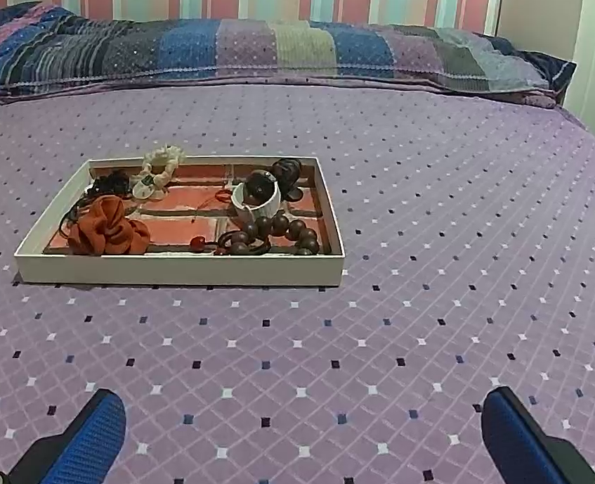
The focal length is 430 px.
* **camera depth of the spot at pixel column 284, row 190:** 54.7cm.
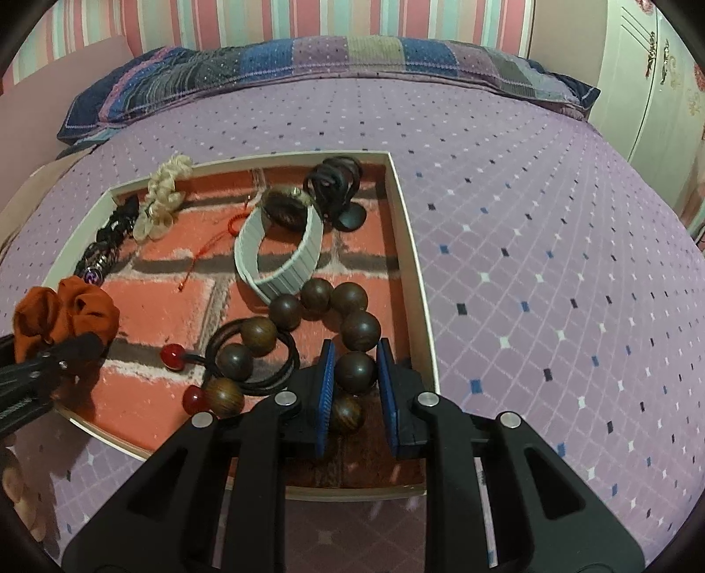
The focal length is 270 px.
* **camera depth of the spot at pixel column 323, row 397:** 8.0cm.
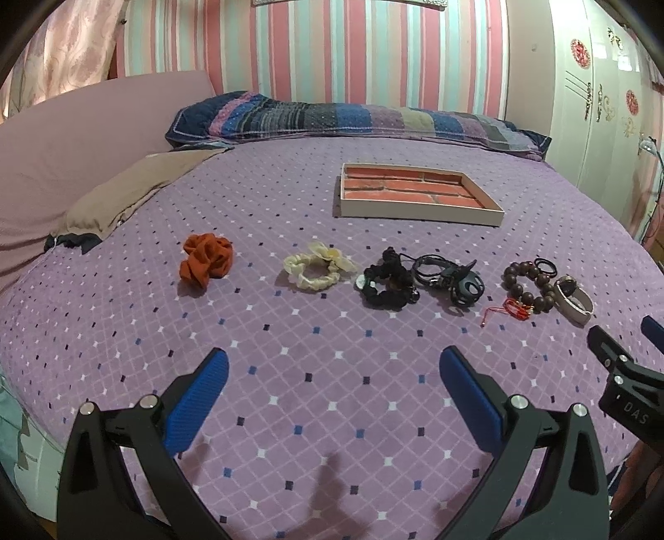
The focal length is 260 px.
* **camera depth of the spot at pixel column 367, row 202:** 43.6cm.
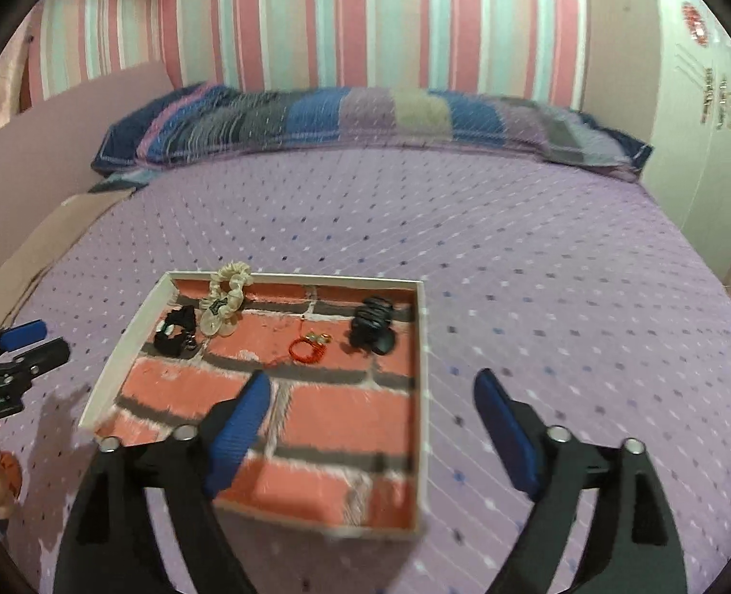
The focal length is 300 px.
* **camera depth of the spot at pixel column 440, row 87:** 113.0cm.
